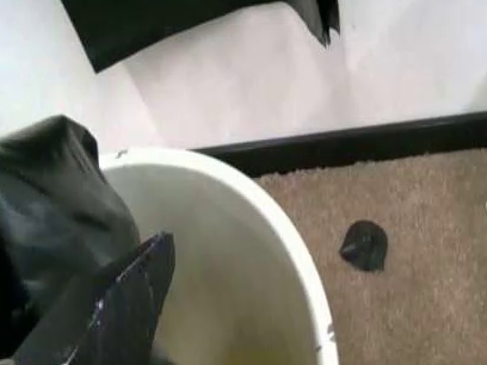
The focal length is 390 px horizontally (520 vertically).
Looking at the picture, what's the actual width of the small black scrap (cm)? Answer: around 6.2 cm
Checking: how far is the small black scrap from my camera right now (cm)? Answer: around 54.7 cm
